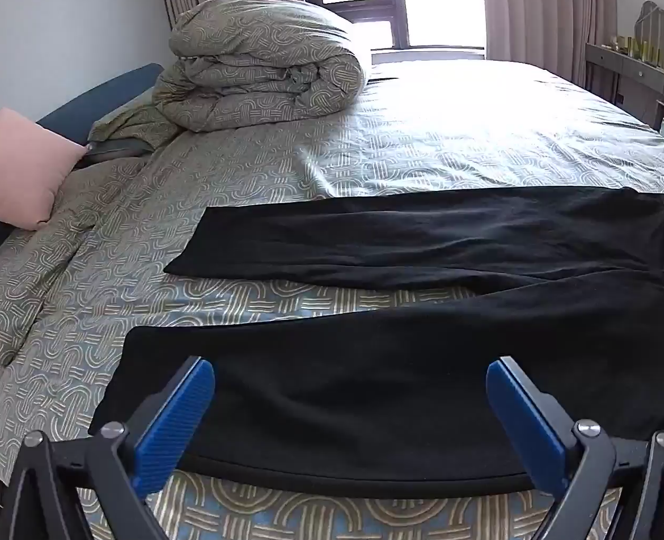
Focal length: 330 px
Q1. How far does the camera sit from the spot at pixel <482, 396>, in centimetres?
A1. Approximately 21.1 cm.

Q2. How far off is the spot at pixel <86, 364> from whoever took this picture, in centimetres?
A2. Approximately 30.5 cm.

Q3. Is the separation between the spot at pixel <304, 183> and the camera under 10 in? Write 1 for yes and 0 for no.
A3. 0

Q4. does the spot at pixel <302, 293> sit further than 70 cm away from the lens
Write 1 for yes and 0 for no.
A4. 0

